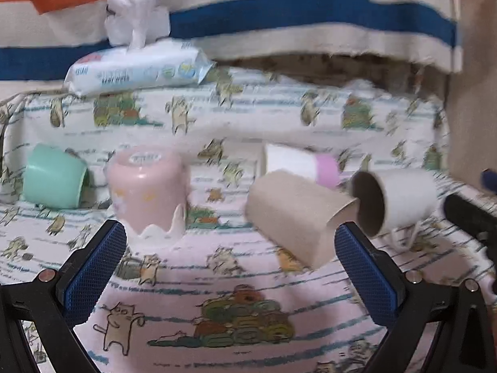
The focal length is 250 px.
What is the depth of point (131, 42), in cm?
32.8
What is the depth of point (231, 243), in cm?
25.6
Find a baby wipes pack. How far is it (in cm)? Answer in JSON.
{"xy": [137, 69], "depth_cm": 30.7}
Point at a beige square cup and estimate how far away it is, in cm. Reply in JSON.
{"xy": [300, 218], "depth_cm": 21.2}
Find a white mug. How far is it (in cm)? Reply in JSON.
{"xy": [397, 200], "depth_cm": 21.5}
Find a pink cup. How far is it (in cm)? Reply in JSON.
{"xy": [148, 194], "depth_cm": 22.0}
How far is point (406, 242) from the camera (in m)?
0.231
